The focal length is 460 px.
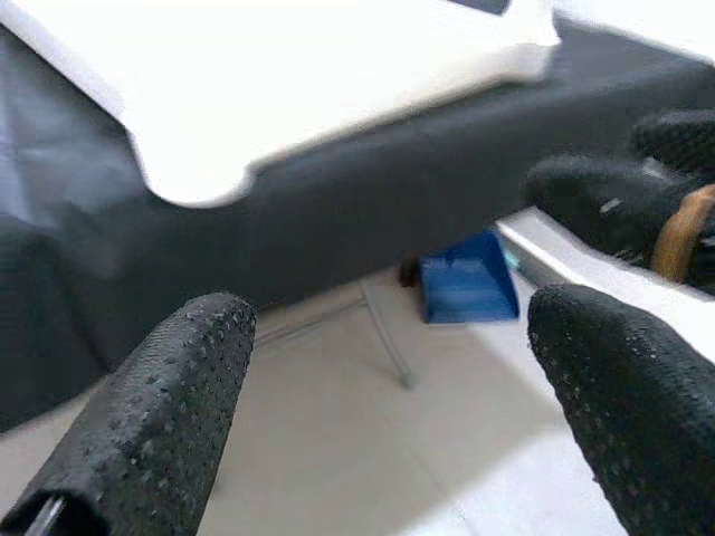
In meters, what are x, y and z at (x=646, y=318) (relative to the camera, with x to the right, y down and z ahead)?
(0.049, 0.009, 0.076)

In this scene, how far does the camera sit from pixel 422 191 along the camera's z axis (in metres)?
0.331

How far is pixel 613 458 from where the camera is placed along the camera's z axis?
0.072 metres

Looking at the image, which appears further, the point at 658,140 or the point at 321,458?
the point at 321,458

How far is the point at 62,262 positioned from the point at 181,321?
0.625 feet

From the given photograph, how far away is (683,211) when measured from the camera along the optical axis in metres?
0.129

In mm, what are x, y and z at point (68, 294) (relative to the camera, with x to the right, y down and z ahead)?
(-151, 14, 231)

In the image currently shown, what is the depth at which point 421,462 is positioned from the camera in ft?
2.891

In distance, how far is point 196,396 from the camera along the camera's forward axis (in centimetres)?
6.9

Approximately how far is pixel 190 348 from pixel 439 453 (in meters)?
0.919

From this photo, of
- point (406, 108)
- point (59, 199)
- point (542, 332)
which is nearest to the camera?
point (542, 332)

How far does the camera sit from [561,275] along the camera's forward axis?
3.919ft

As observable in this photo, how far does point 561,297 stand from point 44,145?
358 millimetres

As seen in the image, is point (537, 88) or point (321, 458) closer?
point (537, 88)

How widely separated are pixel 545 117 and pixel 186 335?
408mm

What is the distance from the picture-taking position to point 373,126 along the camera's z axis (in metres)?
0.336

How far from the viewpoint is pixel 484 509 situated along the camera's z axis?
0.830 metres

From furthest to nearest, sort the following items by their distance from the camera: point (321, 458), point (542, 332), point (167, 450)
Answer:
point (321, 458)
point (542, 332)
point (167, 450)

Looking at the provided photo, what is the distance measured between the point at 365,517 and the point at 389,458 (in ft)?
0.378

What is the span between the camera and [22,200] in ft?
0.861

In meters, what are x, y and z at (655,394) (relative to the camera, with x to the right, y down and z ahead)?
(0.043, 0.019, 0.065)

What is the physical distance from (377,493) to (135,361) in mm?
879
